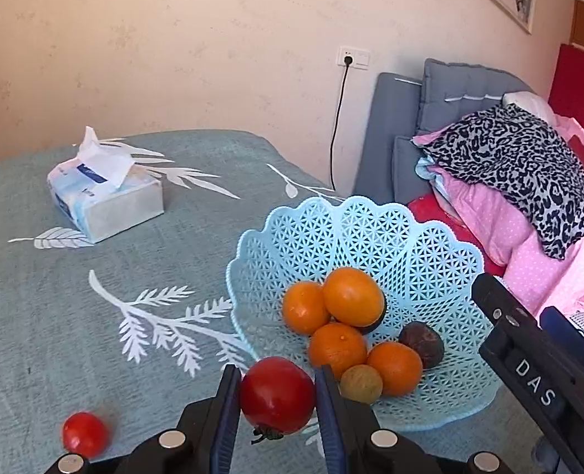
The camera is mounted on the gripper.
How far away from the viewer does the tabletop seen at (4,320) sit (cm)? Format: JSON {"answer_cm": 20.0}
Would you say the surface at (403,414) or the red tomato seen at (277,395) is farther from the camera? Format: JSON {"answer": "surface at (403,414)"}
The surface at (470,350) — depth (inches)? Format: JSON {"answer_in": 8.9}
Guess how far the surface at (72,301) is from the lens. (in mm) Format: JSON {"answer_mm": 234}
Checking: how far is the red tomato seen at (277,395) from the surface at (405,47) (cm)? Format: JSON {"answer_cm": 176.1}
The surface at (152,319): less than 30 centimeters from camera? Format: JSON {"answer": true}
